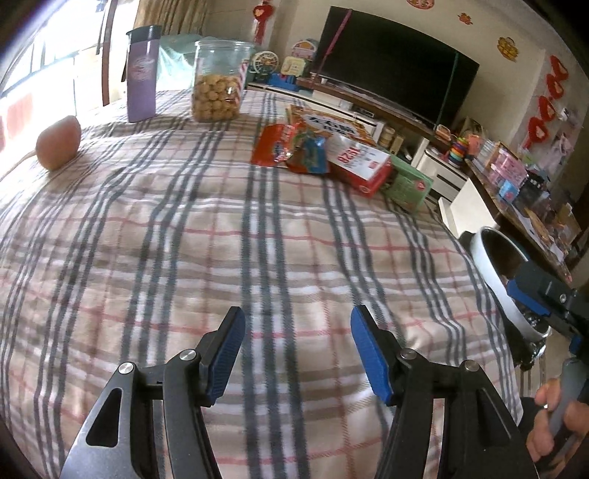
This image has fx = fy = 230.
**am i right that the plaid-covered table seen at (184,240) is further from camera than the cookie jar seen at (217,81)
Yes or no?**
no

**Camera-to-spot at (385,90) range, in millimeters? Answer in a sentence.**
That's 1284 mm.

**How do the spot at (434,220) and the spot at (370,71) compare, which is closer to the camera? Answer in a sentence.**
The spot at (434,220) is closer to the camera.

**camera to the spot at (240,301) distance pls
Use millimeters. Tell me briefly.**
138 mm from the camera.

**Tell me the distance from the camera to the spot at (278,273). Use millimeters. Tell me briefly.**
About 157 mm from the camera.

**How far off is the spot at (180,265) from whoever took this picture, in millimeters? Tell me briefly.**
Close to 139 mm.

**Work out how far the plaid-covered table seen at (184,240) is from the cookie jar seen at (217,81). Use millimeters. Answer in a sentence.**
My estimate is 293 mm.

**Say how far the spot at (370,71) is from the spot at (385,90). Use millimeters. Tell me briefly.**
Roughly 193 mm.

